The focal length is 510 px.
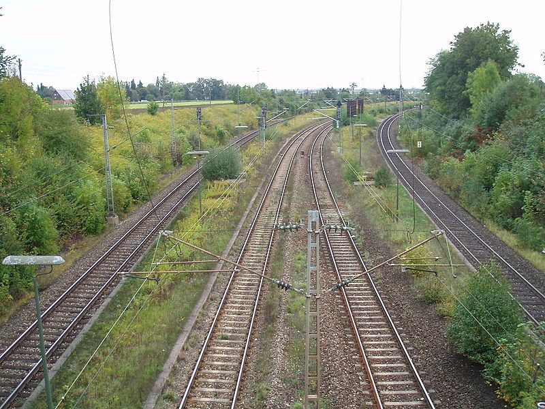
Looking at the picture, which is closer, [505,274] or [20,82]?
[505,274]

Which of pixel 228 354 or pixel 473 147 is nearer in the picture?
pixel 228 354

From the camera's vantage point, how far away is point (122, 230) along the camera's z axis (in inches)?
975

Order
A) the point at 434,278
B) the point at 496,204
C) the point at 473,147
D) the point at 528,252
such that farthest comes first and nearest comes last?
the point at 473,147
the point at 496,204
the point at 528,252
the point at 434,278

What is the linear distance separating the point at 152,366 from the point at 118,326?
3.21 m

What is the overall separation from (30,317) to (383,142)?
44.0 m

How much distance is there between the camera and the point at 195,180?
119 ft

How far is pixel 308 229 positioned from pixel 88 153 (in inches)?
939

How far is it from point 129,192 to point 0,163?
9.63 meters

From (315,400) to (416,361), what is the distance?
3253mm

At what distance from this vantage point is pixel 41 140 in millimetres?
27891

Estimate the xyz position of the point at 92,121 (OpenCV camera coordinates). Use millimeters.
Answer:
(-15019, -6925, 42562)

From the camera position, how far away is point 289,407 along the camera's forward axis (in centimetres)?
1141

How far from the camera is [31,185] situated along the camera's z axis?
69.2ft

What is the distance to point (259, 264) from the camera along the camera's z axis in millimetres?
20031

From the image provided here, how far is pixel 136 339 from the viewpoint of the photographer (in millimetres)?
14375

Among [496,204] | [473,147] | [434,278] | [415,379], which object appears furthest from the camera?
[473,147]

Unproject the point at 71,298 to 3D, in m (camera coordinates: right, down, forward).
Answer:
(-6.74, 3.15, 17.09)

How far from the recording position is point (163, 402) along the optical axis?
1144 cm

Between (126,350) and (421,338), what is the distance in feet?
26.8

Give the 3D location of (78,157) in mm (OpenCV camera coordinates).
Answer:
(-11159, -2716, 29188)

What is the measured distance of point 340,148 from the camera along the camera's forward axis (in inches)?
1731

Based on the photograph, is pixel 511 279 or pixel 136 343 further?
pixel 511 279
